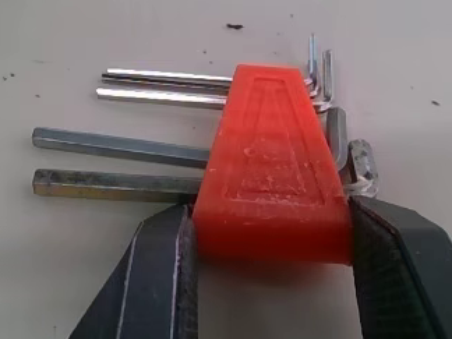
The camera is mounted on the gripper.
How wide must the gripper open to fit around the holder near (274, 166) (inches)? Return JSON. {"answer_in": 0.9}
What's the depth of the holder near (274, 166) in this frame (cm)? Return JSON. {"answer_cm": 9.9}
